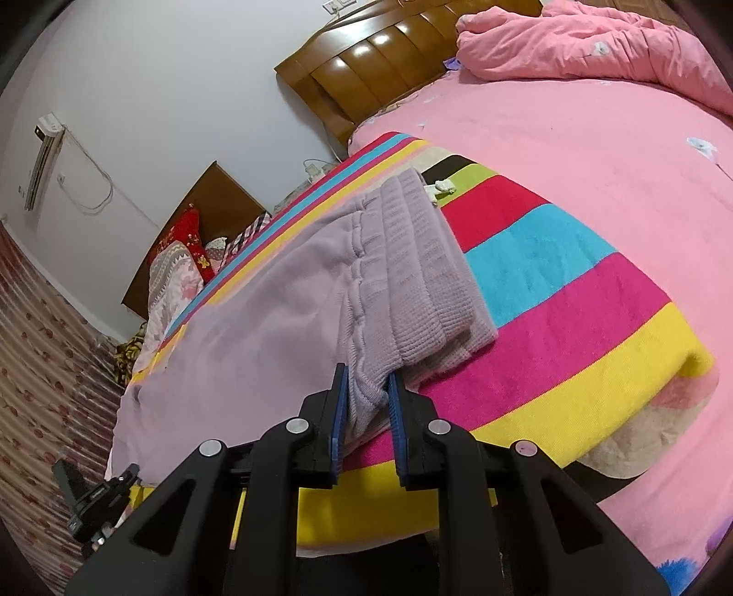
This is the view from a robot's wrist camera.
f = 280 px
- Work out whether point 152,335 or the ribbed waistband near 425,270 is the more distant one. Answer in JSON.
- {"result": "point 152,335"}
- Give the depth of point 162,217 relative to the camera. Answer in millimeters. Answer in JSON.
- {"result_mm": 1430}
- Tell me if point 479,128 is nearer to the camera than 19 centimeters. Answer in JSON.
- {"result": false}
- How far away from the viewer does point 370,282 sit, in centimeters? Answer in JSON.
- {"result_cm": 14.7}
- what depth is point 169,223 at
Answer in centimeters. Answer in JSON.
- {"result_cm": 144.9}
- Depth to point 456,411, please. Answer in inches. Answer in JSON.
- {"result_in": 4.5}
